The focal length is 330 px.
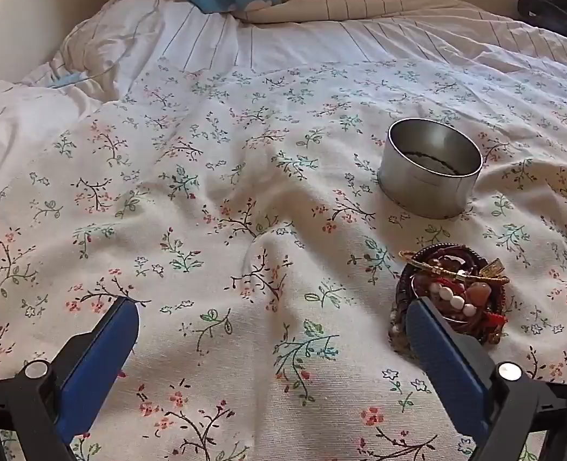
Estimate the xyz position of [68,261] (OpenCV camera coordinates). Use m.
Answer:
(-0.168, 0.028, 0.223)

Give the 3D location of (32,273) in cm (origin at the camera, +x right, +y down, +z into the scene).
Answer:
(-19.1, 3.7, 20.1)

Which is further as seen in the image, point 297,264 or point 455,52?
point 455,52

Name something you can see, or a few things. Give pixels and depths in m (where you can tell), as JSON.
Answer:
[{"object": "open round tin", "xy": [432, 166]}, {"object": "floral bedspread", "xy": [218, 233], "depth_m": 0.306}]

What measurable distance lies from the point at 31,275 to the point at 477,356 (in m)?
0.28

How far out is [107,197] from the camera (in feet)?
1.02

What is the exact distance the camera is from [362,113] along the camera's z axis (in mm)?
394

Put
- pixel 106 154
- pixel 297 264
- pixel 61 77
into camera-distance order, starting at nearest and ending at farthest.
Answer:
pixel 297 264 < pixel 106 154 < pixel 61 77

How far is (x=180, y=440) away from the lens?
0.15 meters

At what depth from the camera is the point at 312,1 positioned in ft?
2.58

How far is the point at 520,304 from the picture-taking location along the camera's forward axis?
0.20m

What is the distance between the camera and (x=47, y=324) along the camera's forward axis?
18.0cm

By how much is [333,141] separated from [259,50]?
46.8 centimetres

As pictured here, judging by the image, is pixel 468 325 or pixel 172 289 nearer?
pixel 468 325

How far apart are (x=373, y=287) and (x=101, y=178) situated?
292 mm

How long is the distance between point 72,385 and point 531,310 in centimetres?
26.5

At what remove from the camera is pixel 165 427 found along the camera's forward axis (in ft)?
0.52

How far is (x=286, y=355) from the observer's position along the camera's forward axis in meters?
0.18
